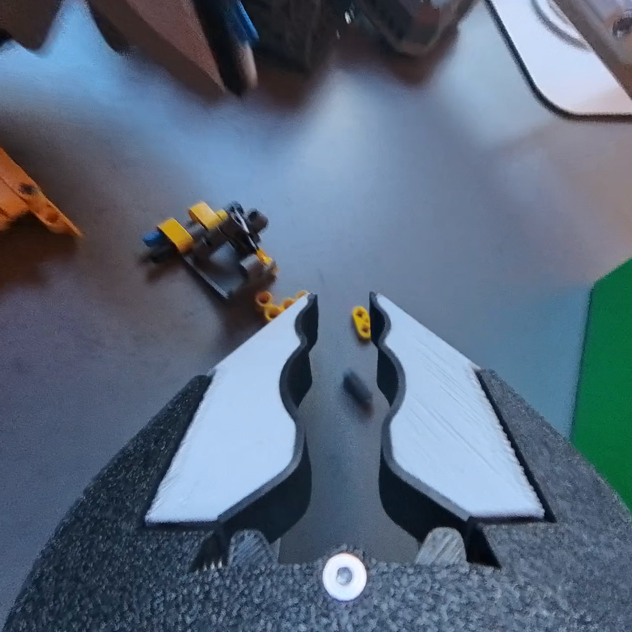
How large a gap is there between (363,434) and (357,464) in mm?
13

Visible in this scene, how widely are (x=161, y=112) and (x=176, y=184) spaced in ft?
0.148

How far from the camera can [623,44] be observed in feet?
0.667

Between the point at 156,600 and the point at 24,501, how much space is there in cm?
11.6

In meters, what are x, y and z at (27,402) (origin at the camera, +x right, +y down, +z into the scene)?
(-0.104, 0.032, 0.145)

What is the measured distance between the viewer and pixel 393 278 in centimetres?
19.6

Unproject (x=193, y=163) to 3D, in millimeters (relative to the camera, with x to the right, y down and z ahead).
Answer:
(-60, -76, 200)

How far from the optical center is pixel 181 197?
191 millimetres

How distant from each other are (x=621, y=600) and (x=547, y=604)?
0.013 meters

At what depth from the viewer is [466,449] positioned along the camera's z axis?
7.1cm

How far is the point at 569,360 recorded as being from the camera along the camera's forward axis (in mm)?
197

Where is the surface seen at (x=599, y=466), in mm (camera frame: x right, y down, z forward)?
(125, 67, 151)

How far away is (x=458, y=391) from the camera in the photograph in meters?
0.086

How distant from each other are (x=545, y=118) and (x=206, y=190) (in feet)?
0.840

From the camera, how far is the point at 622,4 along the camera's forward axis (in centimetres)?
19.7

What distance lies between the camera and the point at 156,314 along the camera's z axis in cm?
16.6

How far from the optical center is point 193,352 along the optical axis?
16.3 centimetres
